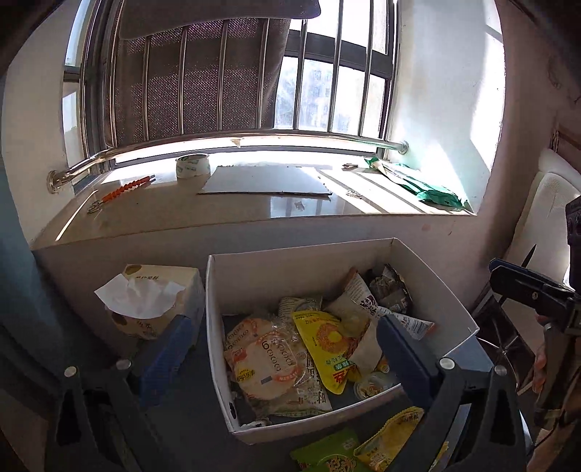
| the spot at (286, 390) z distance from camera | 20.8 centimeters |
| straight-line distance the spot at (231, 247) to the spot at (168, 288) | 12.9 centimeters |
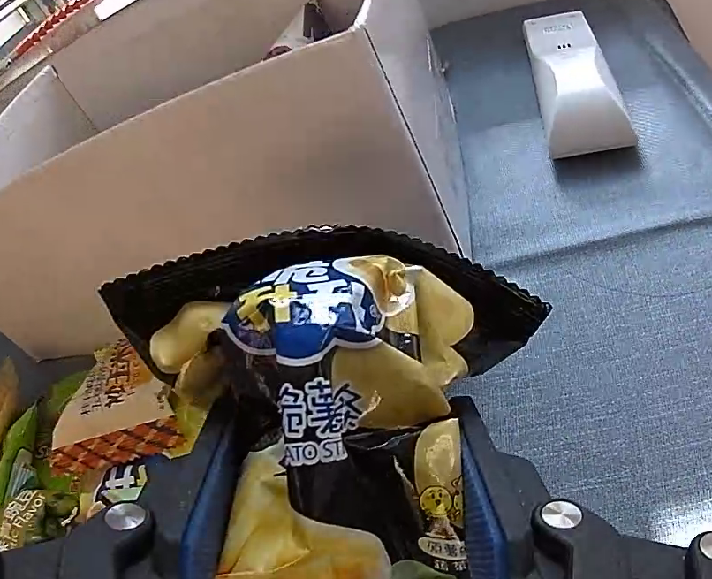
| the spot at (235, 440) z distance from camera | 9.9 centimeters |
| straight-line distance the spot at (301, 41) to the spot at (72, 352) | 22.6 centimeters |
